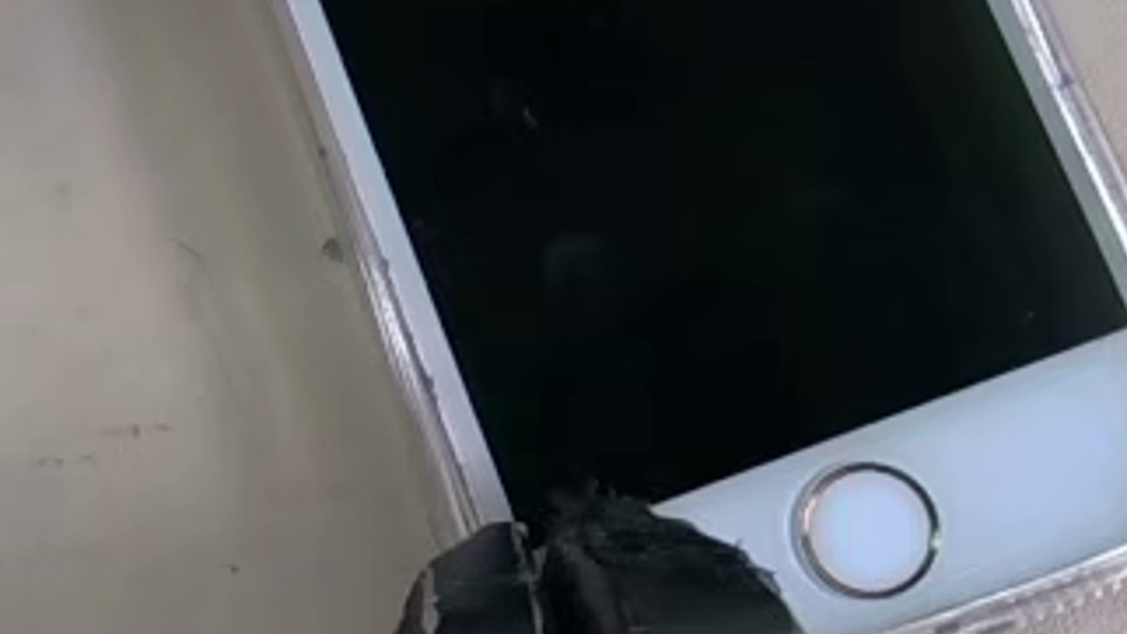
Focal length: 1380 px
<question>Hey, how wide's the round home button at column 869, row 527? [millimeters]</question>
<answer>~10 millimeters</answer>
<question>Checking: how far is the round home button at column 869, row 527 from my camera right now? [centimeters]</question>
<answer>~10.5 centimeters</answer>
